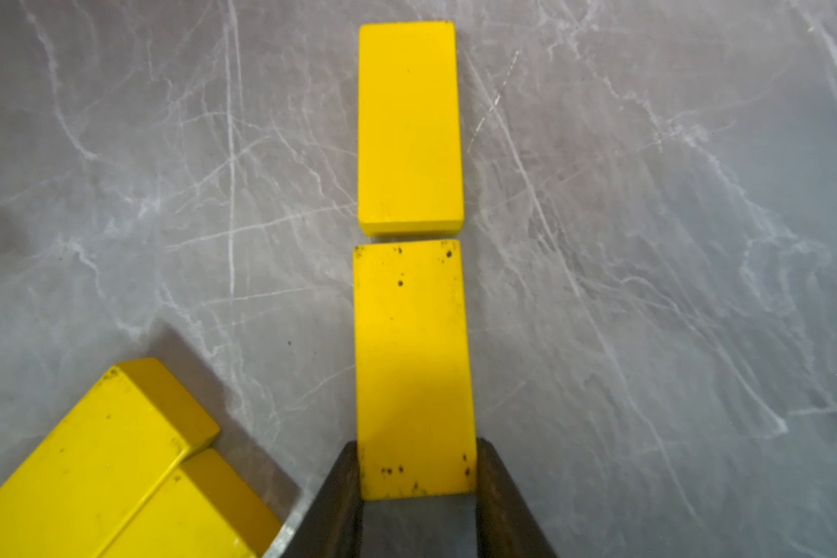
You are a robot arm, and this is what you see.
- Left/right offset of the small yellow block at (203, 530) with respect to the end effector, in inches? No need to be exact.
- left: 2 in
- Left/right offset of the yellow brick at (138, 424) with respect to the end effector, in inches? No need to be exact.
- left: 3 in
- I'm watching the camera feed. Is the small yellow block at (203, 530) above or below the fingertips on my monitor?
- below
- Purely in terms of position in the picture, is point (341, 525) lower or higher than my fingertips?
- lower
